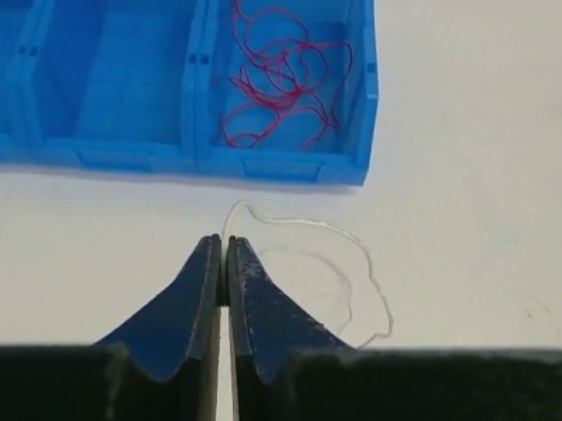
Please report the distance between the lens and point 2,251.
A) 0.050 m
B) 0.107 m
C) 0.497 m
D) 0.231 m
C
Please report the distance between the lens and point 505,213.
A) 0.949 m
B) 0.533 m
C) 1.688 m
B
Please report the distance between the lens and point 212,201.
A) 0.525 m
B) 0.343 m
A
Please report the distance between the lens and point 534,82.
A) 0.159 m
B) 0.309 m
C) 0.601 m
C
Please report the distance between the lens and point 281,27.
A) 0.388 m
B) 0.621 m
B
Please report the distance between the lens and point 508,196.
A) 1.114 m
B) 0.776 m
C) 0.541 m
C
